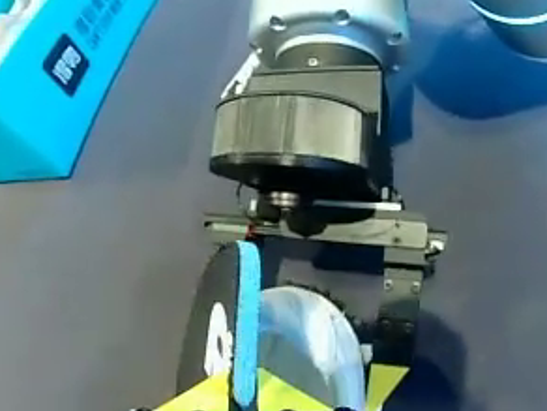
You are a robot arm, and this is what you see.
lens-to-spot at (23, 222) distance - 0.380 metres
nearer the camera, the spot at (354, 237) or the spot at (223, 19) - the spot at (354, 237)
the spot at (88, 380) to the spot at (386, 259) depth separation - 0.091 metres
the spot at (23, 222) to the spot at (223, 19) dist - 0.335 metres
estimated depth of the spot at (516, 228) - 0.243 metres
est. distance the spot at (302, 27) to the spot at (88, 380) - 0.297 metres
